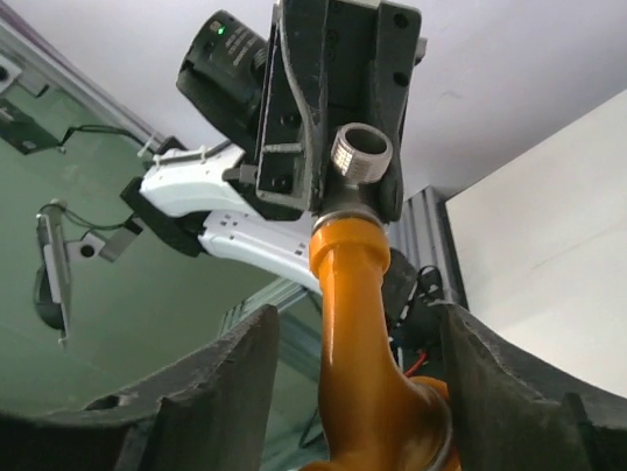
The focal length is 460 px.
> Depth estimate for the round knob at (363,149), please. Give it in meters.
0.158 meters
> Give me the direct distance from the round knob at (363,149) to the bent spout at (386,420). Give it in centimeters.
9.1 centimeters
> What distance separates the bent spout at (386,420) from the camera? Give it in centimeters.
11.1 centimeters
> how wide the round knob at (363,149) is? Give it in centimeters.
2.0 centimeters
